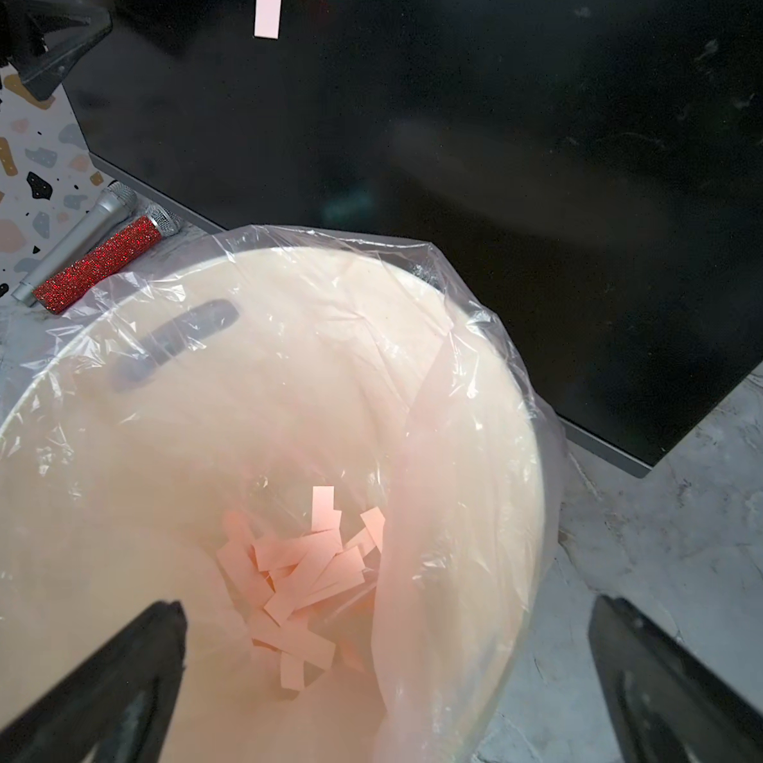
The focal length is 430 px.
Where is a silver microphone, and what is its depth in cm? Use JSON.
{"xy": [112, 210], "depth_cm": 68.3}
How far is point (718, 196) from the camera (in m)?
0.183
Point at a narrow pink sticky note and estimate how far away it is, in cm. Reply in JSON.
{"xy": [248, 582], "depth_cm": 33.9}
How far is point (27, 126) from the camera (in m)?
0.643
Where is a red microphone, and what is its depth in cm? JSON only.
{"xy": [64, 288], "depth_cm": 61.0}
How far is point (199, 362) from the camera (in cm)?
28.6
